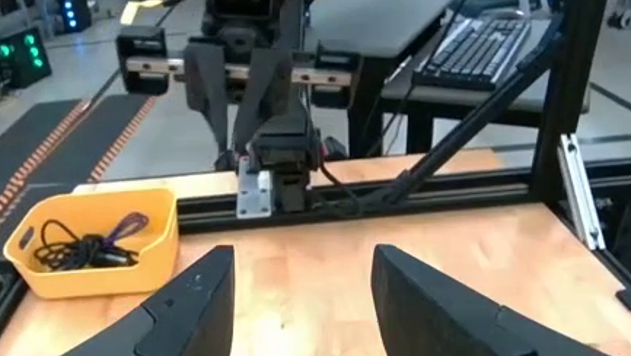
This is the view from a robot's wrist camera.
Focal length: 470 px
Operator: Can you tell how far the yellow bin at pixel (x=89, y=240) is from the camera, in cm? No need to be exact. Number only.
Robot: 57
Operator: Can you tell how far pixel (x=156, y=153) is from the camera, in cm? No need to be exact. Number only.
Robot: 282
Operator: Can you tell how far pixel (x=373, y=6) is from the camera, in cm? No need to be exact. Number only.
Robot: 127
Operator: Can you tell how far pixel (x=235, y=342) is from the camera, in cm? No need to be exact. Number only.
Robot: 50
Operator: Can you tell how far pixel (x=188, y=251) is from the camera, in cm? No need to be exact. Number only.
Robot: 64
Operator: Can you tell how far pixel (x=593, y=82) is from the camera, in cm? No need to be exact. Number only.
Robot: 330
